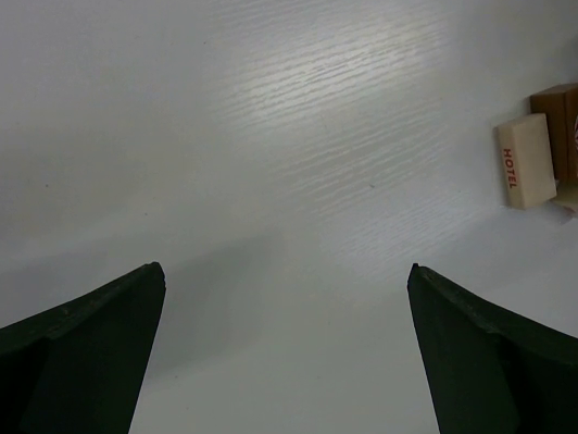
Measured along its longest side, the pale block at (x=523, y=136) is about 61 mm.
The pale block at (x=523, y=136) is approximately 32 mm in width.
